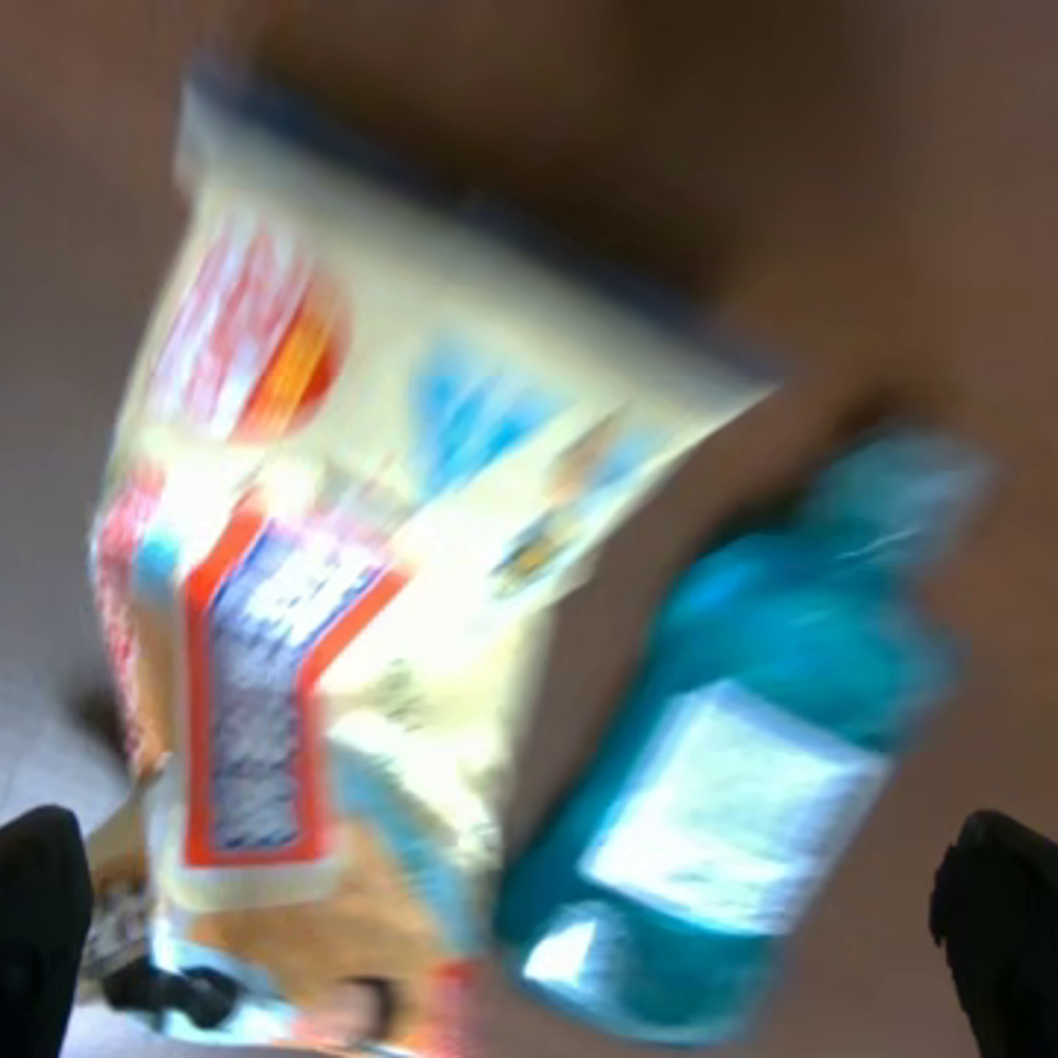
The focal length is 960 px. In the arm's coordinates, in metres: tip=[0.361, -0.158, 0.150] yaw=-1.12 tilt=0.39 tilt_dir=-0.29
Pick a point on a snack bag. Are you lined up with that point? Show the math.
Snack bag: at (415, 409)
Where the gripper would land: (360, 594)
Error right in the image: about 0.011 m
Error up in the image: about 0.040 m
Image right, in the arm's axes = (cos(yaw), sin(yaw)) = (cos(-1.12), sin(-1.12)) = (0.436, -0.900)
Image up, in the arm's axes = (-sin(yaw), cos(yaw)) = (0.900, 0.436)
Move = error right * image right + error up * image up = 0.011 * (0.436, -0.900) + 0.040 * (0.900, 0.436) = (0.041, 0.008) m
Target = tip + move = (0.361, -0.158) + (0.041, 0.008) = (0.402, -0.150) m
Length of the move = sqrt(0.041^2 + 0.008^2) = 0.042 m
Lined up (within 0.02 m)? 0.042 >= 0.02, so no
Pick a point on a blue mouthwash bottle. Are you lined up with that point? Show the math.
Blue mouthwash bottle: at (674, 865)
Where the gripper would land: (360, 594)
Error right in the image: about 0.081 m
Error up in the image: about -0.078 m
Image right, in the arm's axes = (cos(yaw), sin(yaw)) = (cos(-1.12), sin(-1.12)) = (0.436, -0.900)
Image up, in the arm's axes = (-sin(yaw), cos(yaw)) = (0.900, 0.436)
Move = error right * image right + error up * image up = 0.081 * (0.436, -0.900) + (-0.078) * (0.900, 0.436) = (-0.035, -0.107) m
Target = tip + move = (0.361, -0.158) + (-0.035, -0.107) = (0.326, -0.265) m
Length of the move = sqrt((-0.035)^2 + (-0.107)^2) = 0.113 m
Lined up (within 0.02 m)? 0.113 >= 0.02, so no
